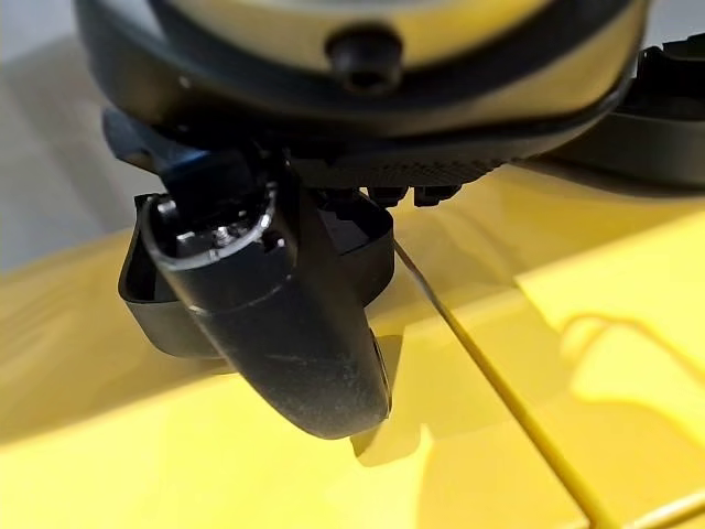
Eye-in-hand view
Query: I want the one farther from the camera, the point at <166, 119> or the point at <589, 492>.
Result: The point at <589, 492>.
Query: closest to cam between the point at <411, 181> and the point at <616, 47>?
Result: The point at <616, 47>.
Query: How far is the point at <274, 379> from where the picture was taken in m?
Result: Roughly 0.065 m.
Query: If you measured from the camera, how much farther would the point at <627, 375> be than the point at <353, 348> in m?
Result: Roughly 0.043 m.
